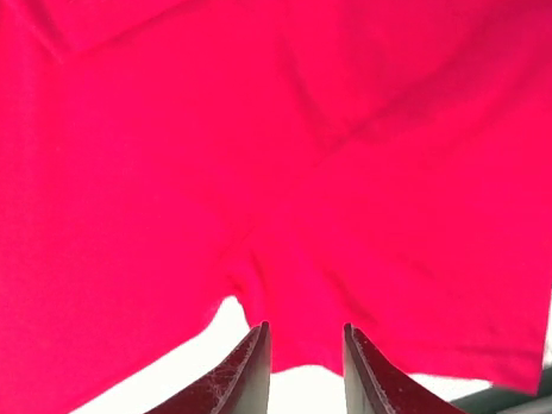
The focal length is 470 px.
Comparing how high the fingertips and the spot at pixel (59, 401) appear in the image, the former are higher.
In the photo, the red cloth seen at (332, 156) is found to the right of the gripper.
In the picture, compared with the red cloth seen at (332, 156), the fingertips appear lower.
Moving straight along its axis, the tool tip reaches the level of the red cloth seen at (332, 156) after 10 cm.
